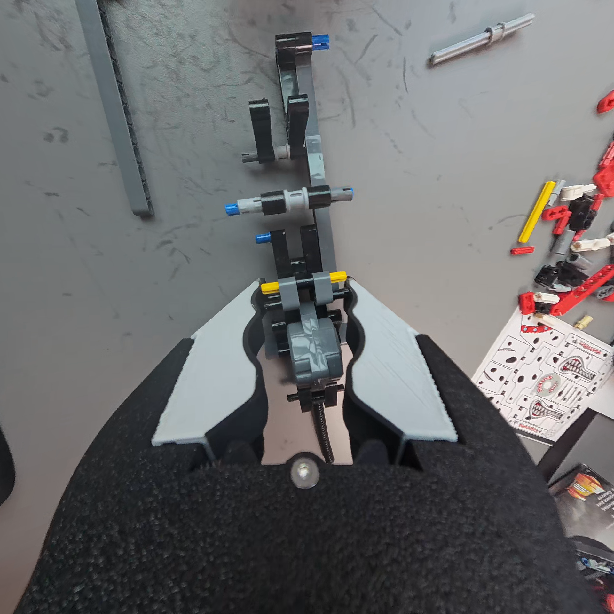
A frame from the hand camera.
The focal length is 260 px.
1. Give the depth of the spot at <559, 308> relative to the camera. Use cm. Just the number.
19.5
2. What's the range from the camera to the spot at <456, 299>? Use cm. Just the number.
18.6
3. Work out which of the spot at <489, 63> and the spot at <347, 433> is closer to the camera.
spot at <489, 63>
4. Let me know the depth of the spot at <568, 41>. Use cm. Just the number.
14.6
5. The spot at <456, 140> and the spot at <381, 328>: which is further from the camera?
spot at <456, 140>
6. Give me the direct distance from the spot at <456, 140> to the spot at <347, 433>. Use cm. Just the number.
21.4
